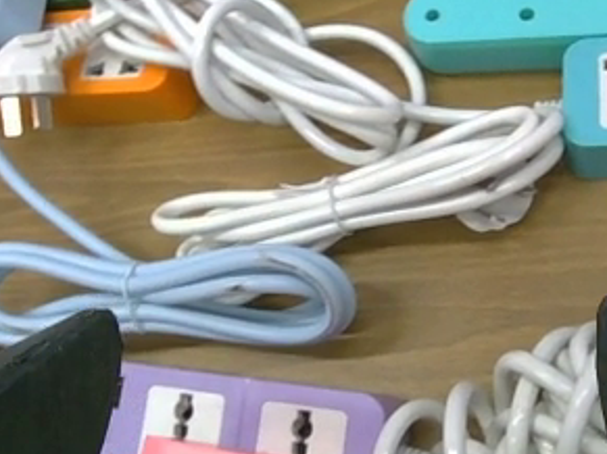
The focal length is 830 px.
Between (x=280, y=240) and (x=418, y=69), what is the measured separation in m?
0.100

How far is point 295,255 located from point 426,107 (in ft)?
0.293

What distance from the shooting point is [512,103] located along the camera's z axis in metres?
0.354

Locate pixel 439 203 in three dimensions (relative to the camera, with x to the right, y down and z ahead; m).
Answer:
(0.053, -0.009, 0.319)

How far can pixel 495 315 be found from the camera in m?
0.326

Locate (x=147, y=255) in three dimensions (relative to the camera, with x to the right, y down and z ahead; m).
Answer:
(-0.072, 0.013, 0.394)

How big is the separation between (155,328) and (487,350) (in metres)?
0.136

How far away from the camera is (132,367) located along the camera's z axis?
1.094 ft

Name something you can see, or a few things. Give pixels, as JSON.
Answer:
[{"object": "purple strip", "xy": [245, 440]}]

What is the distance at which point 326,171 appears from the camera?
1.237ft

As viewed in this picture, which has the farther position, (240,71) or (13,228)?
(13,228)

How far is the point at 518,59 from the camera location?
1.134ft

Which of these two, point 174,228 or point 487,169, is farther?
point 174,228

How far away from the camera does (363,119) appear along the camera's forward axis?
32.6cm

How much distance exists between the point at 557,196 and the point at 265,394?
14.3 cm

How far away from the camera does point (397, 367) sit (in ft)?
1.092

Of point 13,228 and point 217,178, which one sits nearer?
point 217,178

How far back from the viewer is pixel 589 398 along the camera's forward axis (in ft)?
0.819
